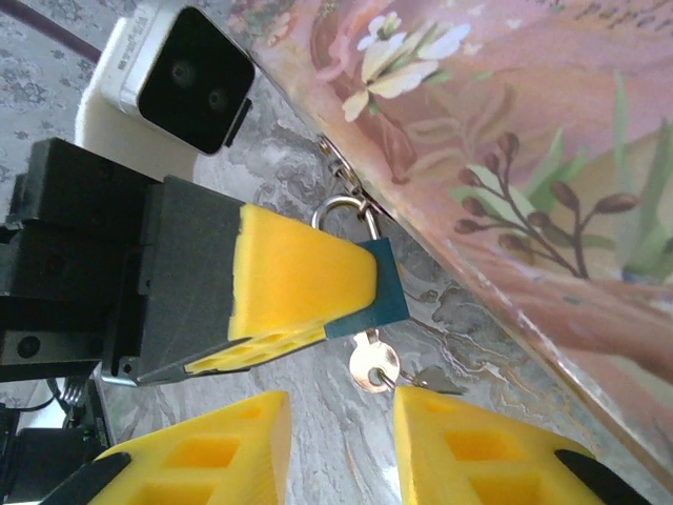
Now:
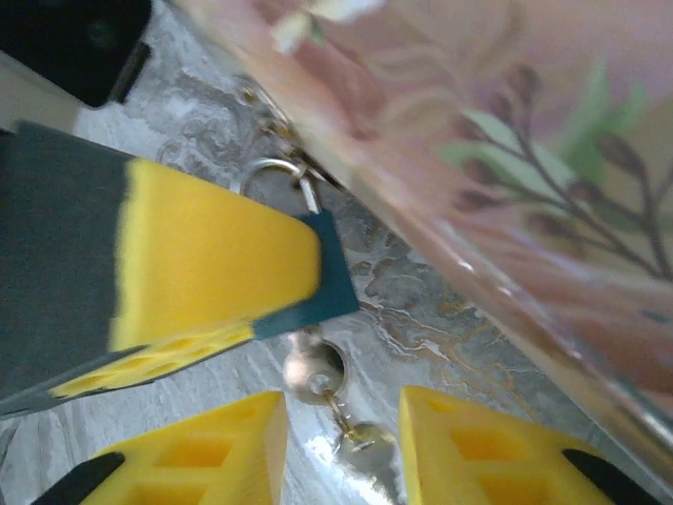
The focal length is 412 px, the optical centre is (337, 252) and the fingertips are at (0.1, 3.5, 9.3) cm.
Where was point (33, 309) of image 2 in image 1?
[177, 309]
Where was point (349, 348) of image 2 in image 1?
[417, 368]
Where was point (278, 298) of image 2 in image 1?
[344, 306]
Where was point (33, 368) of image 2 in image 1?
[176, 349]
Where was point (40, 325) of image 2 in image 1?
[182, 320]
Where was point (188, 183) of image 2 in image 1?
[281, 221]
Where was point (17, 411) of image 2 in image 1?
[162, 380]
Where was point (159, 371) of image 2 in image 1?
[254, 360]
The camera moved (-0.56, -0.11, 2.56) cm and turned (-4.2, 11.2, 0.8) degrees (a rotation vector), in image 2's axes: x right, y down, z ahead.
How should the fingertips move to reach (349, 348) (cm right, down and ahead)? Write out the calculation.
In image 1: (417, 368)
Lens distortion: small
With the camera's turn undone = (417, 368) rotated by (4.2, -11.2, -0.8) degrees = (336, 334)
Parallax in y = 334 - 348 = -14 px
Pixels from centre = 334 - 252 = 82 px
Depth = (focal length * move down - pixels from centre * move ahead) / parallax = (412 * (-0.11) - 82 * 2.56) / (-14) = (-45.32 - 209.92) / (-14) = -255.24 / (-14) = 18.2 cm
Right of the camera = (x - centre x) * depth / focal length = (349 - 337) * 18.2 / 412 = 0.5 cm
Down from the camera = (y - centre y) * depth / focal length = (348 - 252) * 18.2 / 412 = 4.2 cm
Offset = (right, down, depth) - fingertips = (0.5, 4.2, 18.2) - (0.1, 3.5, 9.3) = (0.4, 0.7, 8.9) cm
Between the fingers? no
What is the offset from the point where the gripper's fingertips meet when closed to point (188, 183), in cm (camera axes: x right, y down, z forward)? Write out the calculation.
In image 1: (281, 221)
Lens distortion: small
With the camera's turn undone = (281, 221) rotated by (4.2, -11.2, -0.8) degrees = (194, 189)
Parallax in x = 194 - 188 = 6 px, too small to triangulate
Depth: about 7.6 cm
Right of the camera = (x - centre x) * depth / focal length = (188 - 337) * 7.6 / 412 = -2.7 cm
Down from the camera = (y - centre y) * depth / focal length = (183 - 252) * 7.6 / 412 = -1.3 cm
Offset = (right, down, depth) - fingertips = (-2.7, -1.3, 7.6) - (0.1, 3.5, 9.3) = (-2.8, -4.8, -1.7) cm
Between the fingers? no
